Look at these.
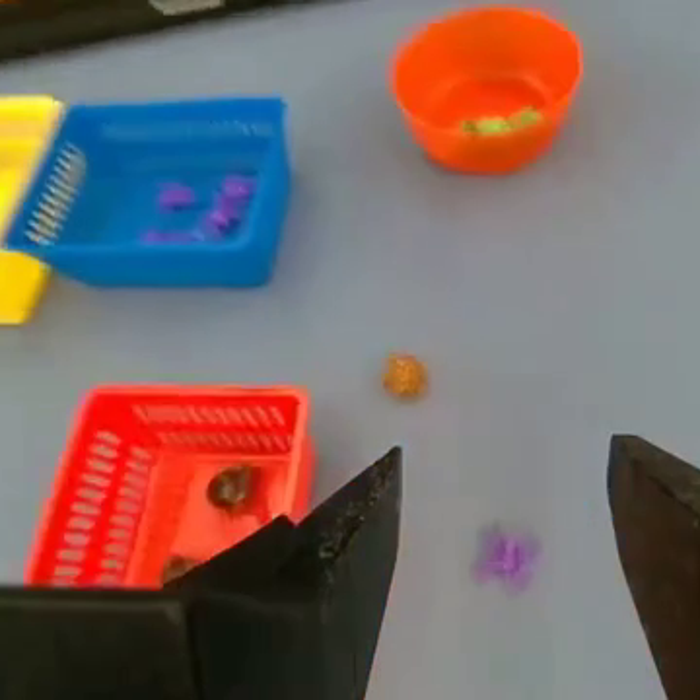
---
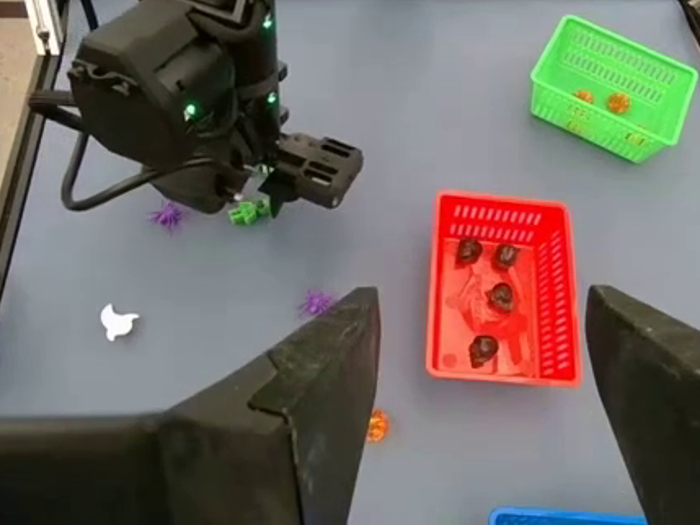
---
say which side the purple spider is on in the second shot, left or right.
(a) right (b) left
(b)
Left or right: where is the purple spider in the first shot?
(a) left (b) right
(b)
